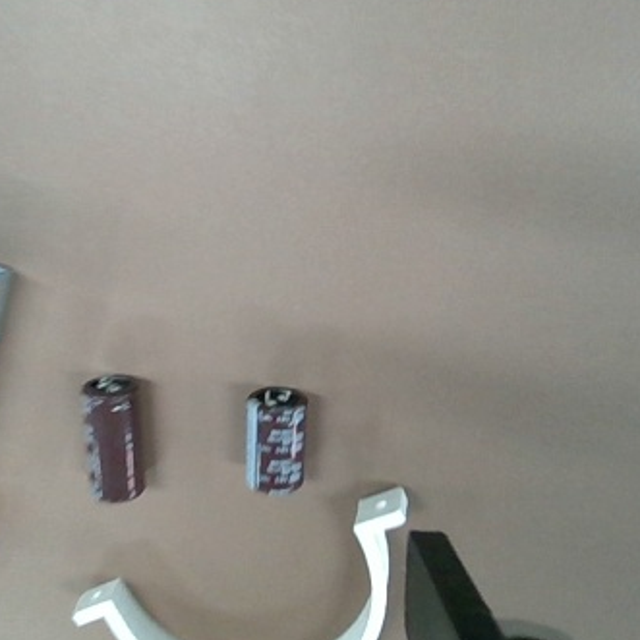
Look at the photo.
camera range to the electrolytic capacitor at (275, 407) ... 14 inches
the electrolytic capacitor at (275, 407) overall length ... 2 inches
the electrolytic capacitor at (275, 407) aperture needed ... 1 inch
